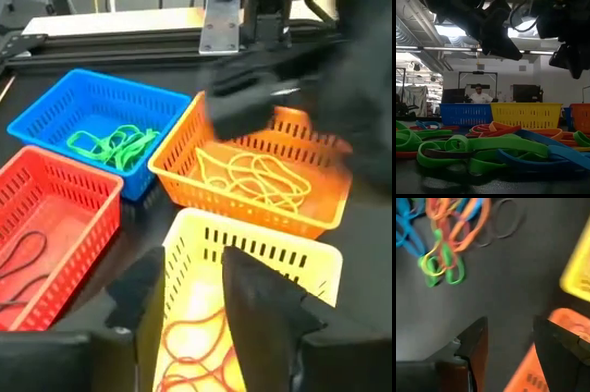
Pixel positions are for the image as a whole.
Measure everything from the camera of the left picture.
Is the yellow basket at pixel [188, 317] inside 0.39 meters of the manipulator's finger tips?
yes
